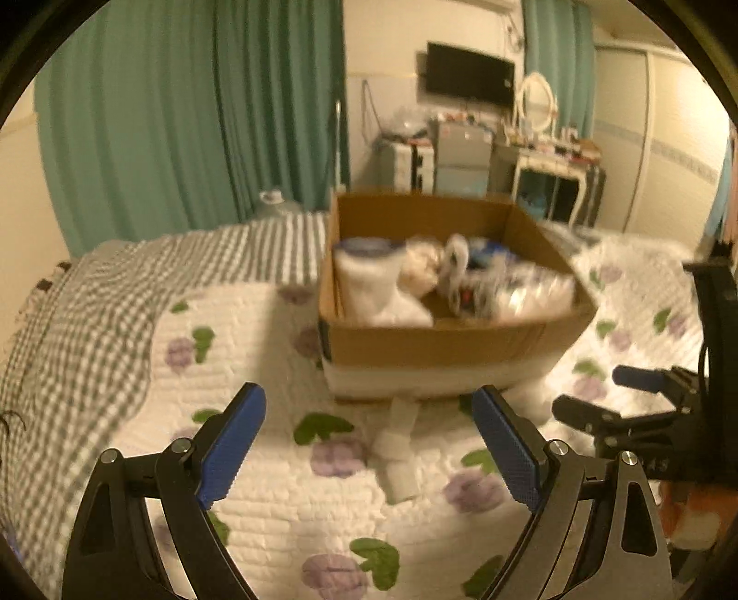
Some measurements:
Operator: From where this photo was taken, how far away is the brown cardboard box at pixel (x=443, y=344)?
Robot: approximately 17.0 cm
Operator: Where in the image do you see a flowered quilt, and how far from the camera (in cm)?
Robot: (x=258, y=351), 27.2 cm
